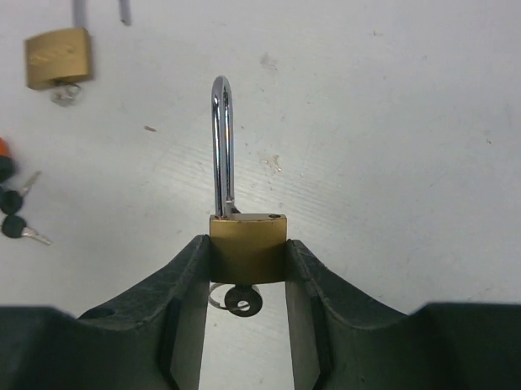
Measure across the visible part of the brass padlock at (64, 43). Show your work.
Actual span ≈ 6.7 cm
Opposite edges: (25, 50), (90, 39)
Span in pixels = sqrt((90 - 25)^2 + (50 - 39)^2) = 66 px
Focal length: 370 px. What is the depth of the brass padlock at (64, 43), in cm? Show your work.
Distance = focal length * actual span / span in pixels = 370 * 6.7 / 66 = 37.6 cm
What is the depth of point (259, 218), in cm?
14.1
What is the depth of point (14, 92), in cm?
37.8
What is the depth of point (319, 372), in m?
0.075
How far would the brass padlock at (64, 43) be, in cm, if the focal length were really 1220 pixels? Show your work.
Distance = focal length * actual span / span in pixels = 1220 * 6.7 / 66 = 123.8 cm
